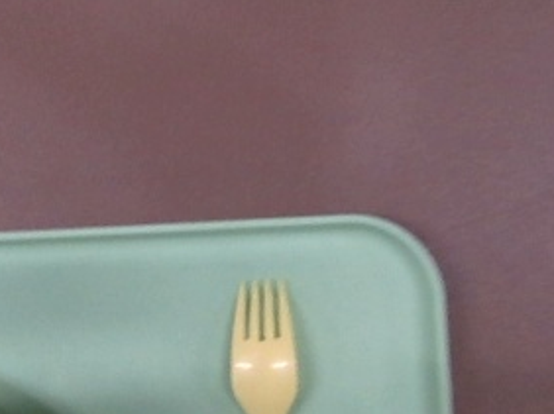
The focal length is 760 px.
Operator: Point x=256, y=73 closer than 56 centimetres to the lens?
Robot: Yes.
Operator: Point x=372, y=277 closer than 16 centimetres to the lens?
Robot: No.
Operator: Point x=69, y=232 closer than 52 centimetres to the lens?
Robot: Yes.
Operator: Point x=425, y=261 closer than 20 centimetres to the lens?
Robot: No.
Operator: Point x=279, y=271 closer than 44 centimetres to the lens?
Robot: Yes.
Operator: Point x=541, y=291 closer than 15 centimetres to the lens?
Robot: No.
